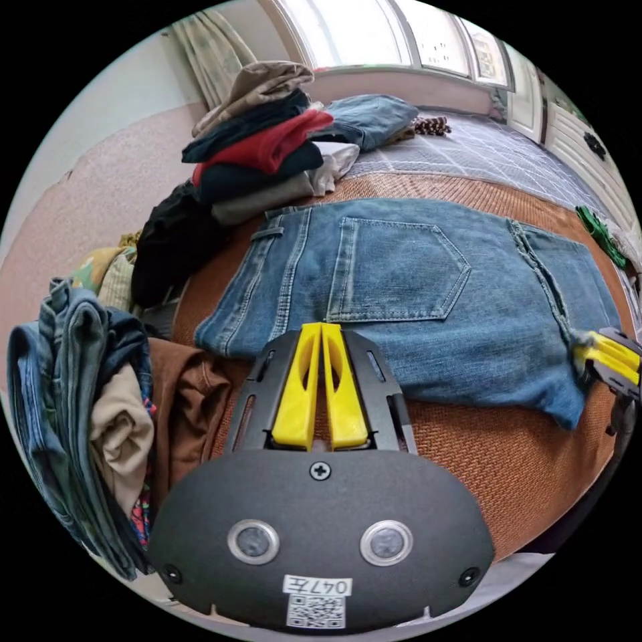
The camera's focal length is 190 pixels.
* **the light blue jeans at x=428, y=294 depth (from camera):** 21cm
* **nearer of the surface at x=310, y=233 and the surface at x=473, y=418:** the surface at x=473, y=418
* **real distance the light blue jeans at x=428, y=294 to the surface at x=354, y=307:** 10cm
